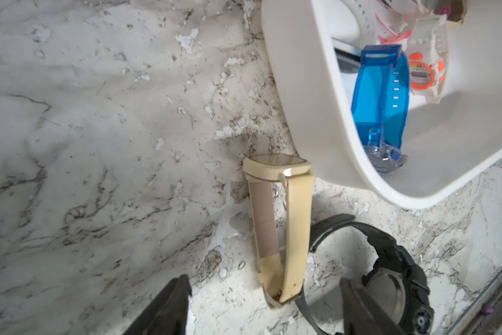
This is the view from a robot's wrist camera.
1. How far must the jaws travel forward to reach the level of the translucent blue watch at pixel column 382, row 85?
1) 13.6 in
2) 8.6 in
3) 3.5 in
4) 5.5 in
3) 3.5 in
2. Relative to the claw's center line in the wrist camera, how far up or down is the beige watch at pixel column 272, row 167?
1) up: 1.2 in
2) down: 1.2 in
1) up: 1.2 in
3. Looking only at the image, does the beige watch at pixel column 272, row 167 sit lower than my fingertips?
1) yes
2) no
2) no
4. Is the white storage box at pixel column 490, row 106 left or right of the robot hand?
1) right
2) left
1) right
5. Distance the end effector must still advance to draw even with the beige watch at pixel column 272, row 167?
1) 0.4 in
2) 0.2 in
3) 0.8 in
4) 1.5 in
4) 1.5 in
